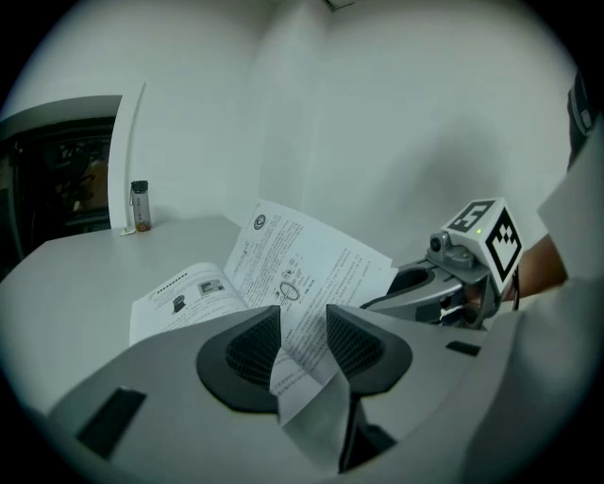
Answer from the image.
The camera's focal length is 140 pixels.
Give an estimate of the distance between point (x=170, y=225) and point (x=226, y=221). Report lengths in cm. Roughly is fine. Around 26 centimeters
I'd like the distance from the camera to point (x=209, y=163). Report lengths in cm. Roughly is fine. Around 62 centimeters
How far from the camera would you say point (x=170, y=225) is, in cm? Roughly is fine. Around 49 centimeters
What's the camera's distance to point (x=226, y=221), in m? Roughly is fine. Around 0.65 meters
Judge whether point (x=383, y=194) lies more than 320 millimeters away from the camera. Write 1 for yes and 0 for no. 1
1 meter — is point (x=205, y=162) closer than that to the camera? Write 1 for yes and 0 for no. 1
